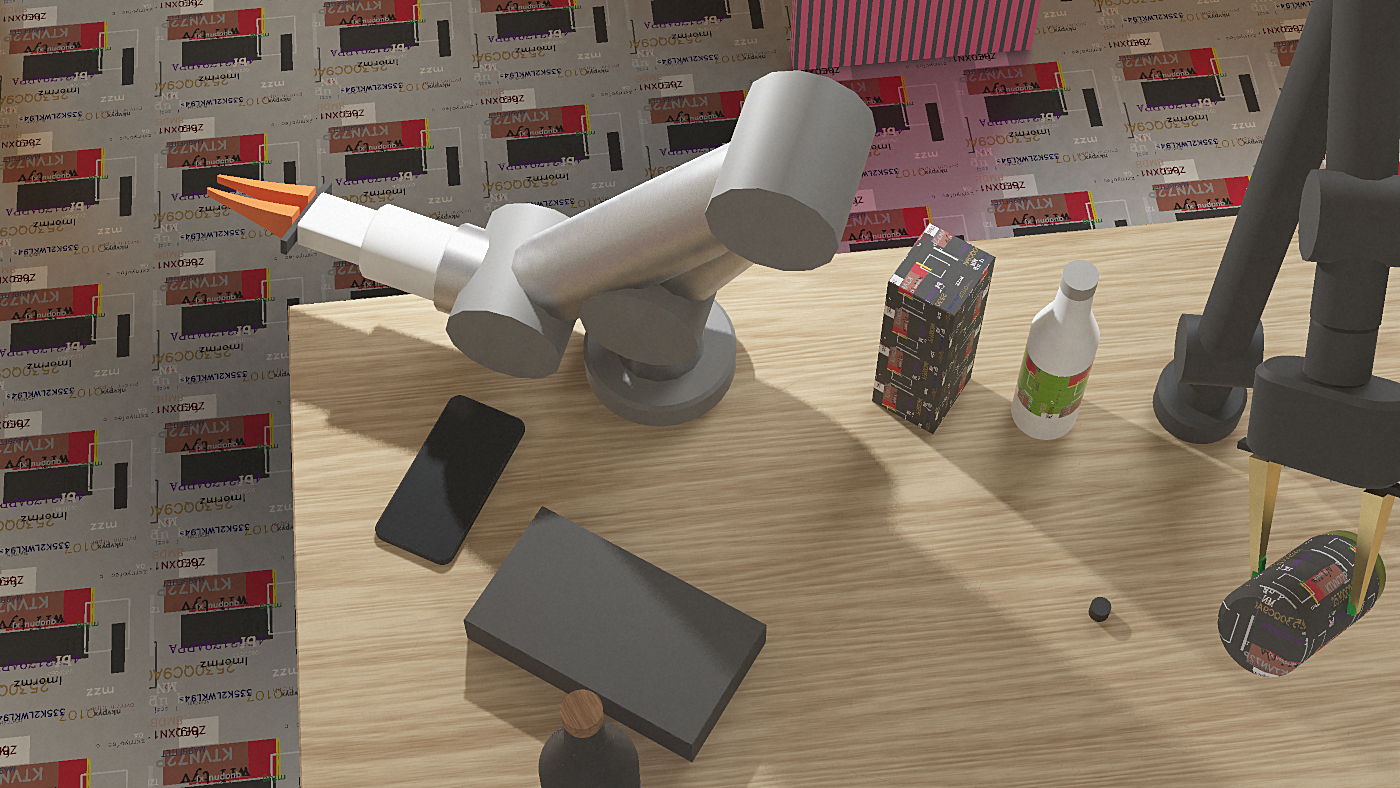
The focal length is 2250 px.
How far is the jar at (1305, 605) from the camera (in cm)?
150.0
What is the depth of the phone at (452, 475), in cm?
212.8
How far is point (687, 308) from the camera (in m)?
1.897
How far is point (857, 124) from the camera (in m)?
1.745
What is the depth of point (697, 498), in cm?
201.2
